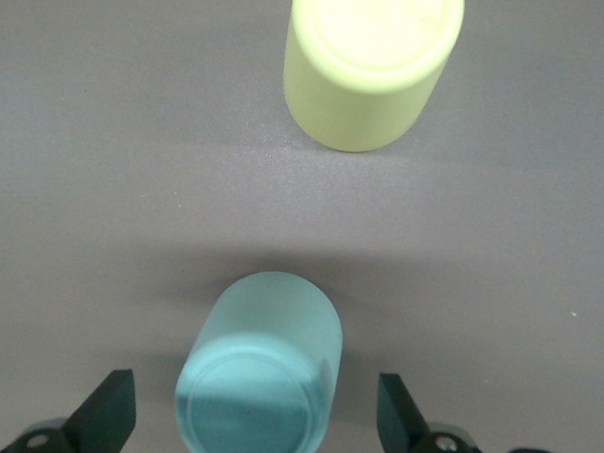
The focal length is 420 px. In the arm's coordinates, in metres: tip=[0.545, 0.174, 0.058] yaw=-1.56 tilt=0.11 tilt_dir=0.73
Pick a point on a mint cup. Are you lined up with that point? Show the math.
Mint cup: pixel (260, 390)
Where the gripper would land: (260, 383)
Error right in the image ≈ 0.004 m
Error up in the image ≈ 0.008 m
Image right, in the arm's axes = (cos(yaw), sin(yaw)) = (cos(-1.56), sin(-1.56)) = (0.011, -1.000)
Image up, in the arm's axes = (-sin(yaw), cos(yaw)) = (1.000, 0.011)
Move = error right * image right + error up * image up = 0.004 * (0.011, -1.000) + 0.008 * (1.000, 0.011) = (0.008, -0.004) m
Target = tip + move = (0.545, 0.174) + (0.008, -0.004) = (0.553, 0.170) m
Distance to move = sqrt(0.008^2 + (-0.004)^2) = 0.009 m
Lined up (within 0.02 m)? 0.009 < 0.02, so yes
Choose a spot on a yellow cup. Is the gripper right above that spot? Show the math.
Yellow cup: pixel (373, 56)
Where the gripper would land: (260, 383)
Error right in the image ≈ 0.042 m
Error up in the image ≈ 0.118 m
Image right, in the arm's axes = (cos(yaw), sin(yaw)) = (cos(-1.56), sin(-1.56)) = (0.011, -1.000)
Image up, in the arm's axes = (-sin(yaw), cos(yaw)) = (1.000, 0.011)
Move = error right * image right + error up * image up = 0.042 * (0.011, -1.000) + 0.118 * (1.000, 0.011) = (0.118, -0.041) m
Target = tip + move = (0.545, 0.174) + (0.118, -0.041) = (0.663, 0.133) m
Distance to move = sqrt(0.118^2 + (-0.041)^2) = 0.125 m
Lined up (within 0.02 m)? 0.125 >= 0.02, so no
